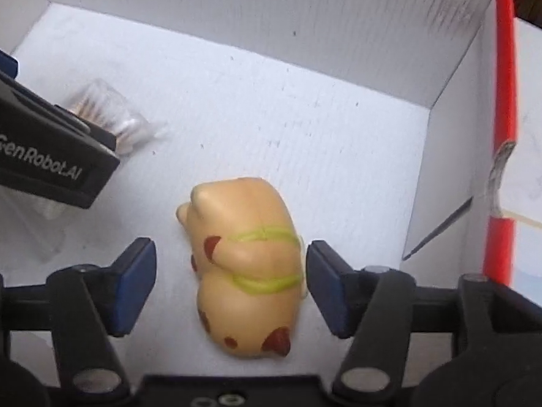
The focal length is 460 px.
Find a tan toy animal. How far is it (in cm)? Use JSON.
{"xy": [246, 267], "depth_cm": 16.5}
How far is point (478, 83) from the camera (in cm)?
17.7
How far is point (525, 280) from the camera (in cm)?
21.0
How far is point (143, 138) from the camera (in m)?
0.239
